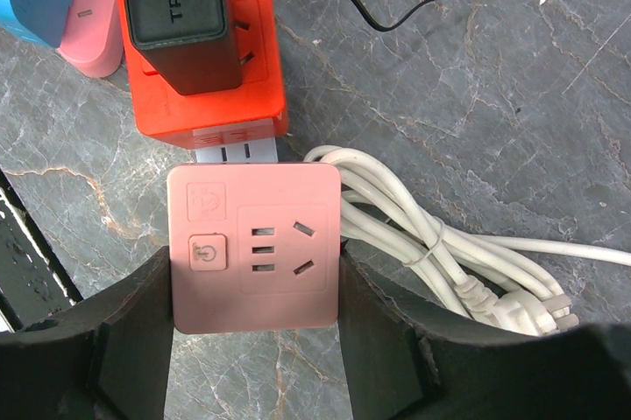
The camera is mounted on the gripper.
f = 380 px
Prompt: Switching sharp focus from the black adapter at <180, 30> to the orange-red plastic socket cube at <235, 115>, should the focus distance move farther or nearer?
Response: farther

Prompt: If the camera may only move in a straight line, which of the orange-red plastic socket cube at <235, 115> or the black adapter at <180, 30> is the longer trip to bump?
Response: the orange-red plastic socket cube

